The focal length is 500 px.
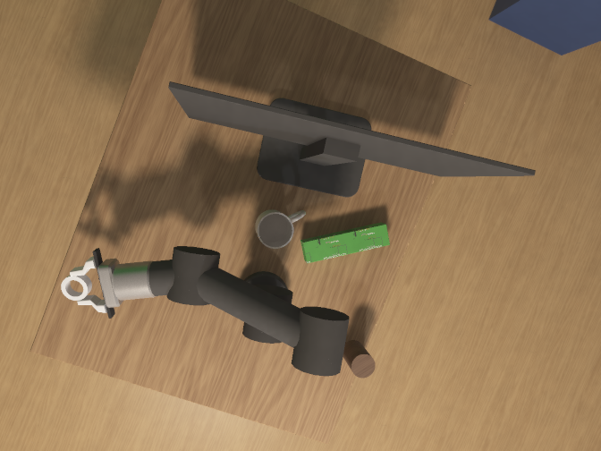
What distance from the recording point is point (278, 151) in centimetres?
102.2

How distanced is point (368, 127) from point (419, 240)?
1.08 metres

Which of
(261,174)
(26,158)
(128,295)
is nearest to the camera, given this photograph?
(128,295)

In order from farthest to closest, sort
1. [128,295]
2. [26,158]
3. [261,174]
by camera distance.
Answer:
[26,158]
[261,174]
[128,295]

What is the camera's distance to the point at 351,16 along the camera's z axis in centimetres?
191.4

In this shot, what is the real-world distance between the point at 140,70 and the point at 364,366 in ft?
2.43

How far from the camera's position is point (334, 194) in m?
1.05

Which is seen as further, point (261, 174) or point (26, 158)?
point (26, 158)

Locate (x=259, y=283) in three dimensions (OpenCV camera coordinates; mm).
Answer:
(-83, 118, 1017)

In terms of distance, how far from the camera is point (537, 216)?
2099 millimetres

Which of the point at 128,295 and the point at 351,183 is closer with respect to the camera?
the point at 128,295

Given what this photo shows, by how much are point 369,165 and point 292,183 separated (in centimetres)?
17.3

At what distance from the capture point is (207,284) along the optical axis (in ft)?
2.75

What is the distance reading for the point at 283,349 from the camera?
107.3 cm

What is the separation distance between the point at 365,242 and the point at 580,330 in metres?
1.63

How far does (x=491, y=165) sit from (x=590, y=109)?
5.701 feet

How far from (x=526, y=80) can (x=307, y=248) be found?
1505mm

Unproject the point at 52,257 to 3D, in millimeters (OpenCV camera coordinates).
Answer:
(-919, 118, 1842)

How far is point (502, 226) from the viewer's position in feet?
6.83

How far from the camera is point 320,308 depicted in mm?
833

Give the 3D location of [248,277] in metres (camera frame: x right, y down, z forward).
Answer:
(-0.108, 0.108, 1.030)

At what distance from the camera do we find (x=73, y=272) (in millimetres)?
870
